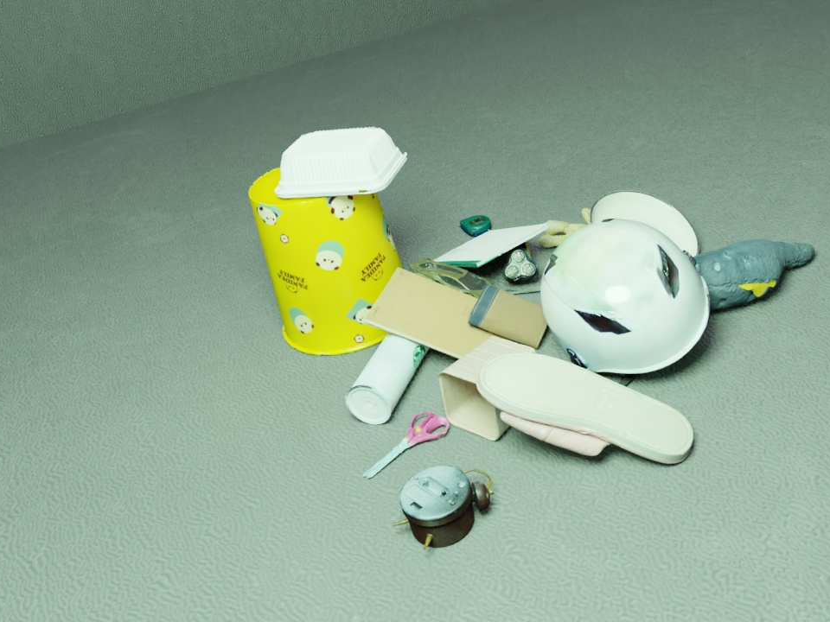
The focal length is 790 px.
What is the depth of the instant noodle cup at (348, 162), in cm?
116.1
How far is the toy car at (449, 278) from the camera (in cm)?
131.4
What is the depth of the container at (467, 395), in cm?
106.0
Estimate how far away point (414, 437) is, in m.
1.032
